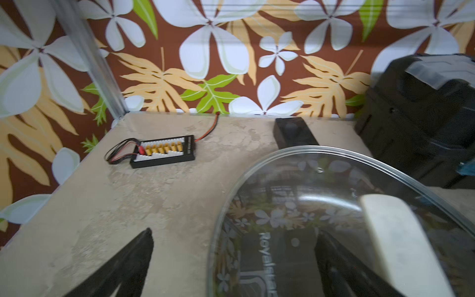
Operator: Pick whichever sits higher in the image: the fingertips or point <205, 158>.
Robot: point <205, 158>
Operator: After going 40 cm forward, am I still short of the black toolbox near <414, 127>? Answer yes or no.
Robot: no
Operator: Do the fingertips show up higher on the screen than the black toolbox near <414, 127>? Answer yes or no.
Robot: no
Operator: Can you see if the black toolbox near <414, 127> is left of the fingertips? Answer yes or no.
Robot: no
